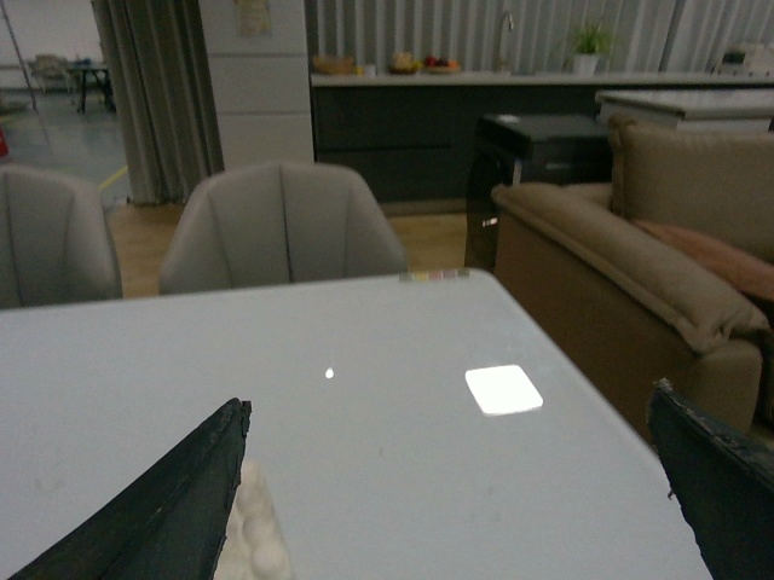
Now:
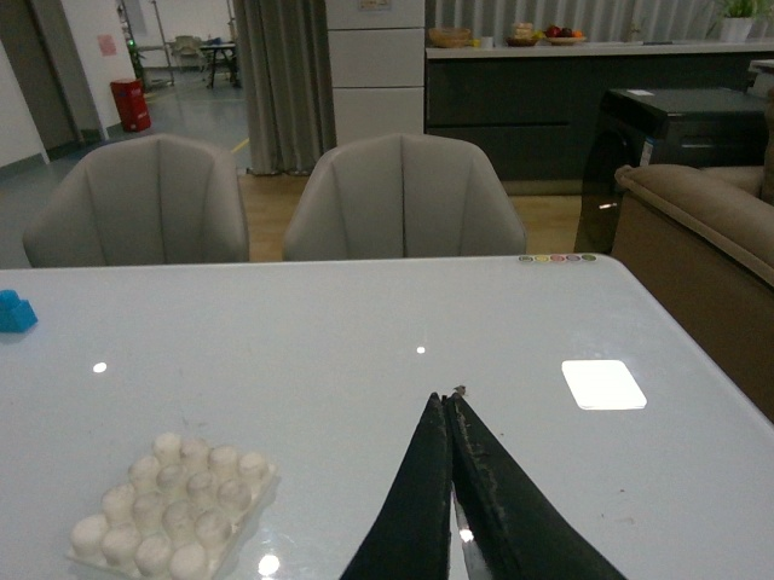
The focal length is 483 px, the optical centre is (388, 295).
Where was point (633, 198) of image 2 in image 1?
[508, 214]
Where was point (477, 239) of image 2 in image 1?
[360, 262]
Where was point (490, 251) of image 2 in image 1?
[374, 273]
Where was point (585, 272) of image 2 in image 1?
[461, 287]
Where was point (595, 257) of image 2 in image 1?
[469, 273]
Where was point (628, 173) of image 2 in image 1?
[502, 192]
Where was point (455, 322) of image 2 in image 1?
[338, 346]
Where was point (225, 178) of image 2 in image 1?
[89, 211]
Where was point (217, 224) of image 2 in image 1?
[82, 261]
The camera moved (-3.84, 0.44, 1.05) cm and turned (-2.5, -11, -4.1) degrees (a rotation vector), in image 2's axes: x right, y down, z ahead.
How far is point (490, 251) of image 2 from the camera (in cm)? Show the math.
Match in image 1: (374, 273)
Lens distortion: small
Without the rotation = (374, 273) rotated by (2.5, 11, 4.1) degrees = (470, 254)
Parallax in x = 470 − 490 = -20 px
Pixels from centre = 470 − 388 = 82 px
Depth = (focal length × move right − pixels from centre × move ahead) ÷ parallax = (483 × (-3.84) − 82 × 1.05) ÷ (-20) = (-1854.72 − 86.1) ÷ (-20) = -1940.82 ÷ (-20) = 97.0 cm
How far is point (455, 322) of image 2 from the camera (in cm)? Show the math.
Match in image 1: (338, 346)
Lens distortion: small
Without the rotation = (338, 346) rotated by (2.5, 11, 4.1) degrees = (428, 324)
Parallax in x = 428 − 455 = -27 px
Pixels from centre = 428 − 388 = 40 px
Depth = (focal length × move right − pixels from centre × move ahead) ÷ parallax = (483 × (-3.84) − 40 × 1.05) ÷ (-27) = (-1854.72 − 42) ÷ (-27) = -1896.72 ÷ (-27) = 70.2 cm
